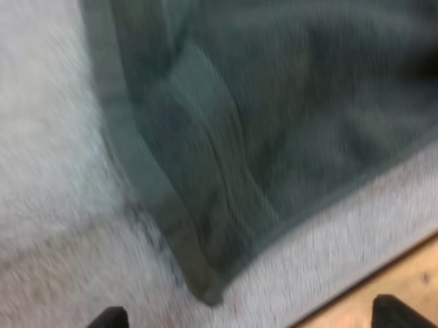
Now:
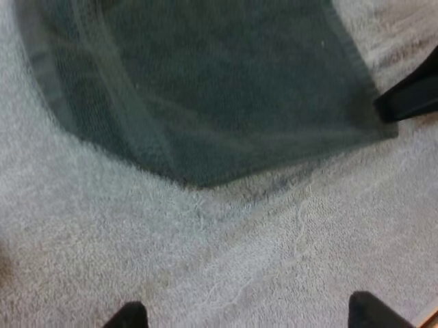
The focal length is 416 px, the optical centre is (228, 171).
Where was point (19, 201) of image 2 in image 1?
out of view
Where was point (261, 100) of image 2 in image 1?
out of view
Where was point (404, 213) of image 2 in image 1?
out of view
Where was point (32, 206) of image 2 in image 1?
out of view
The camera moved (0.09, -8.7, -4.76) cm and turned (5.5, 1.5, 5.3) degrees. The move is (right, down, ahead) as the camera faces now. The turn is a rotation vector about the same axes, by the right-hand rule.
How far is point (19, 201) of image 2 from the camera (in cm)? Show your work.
Match in image 1: out of view, so can't triangulate
Depth: about 26.5 cm
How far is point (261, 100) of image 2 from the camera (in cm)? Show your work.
Match in image 1: out of view, so can't triangulate
Depth: about 30.3 cm
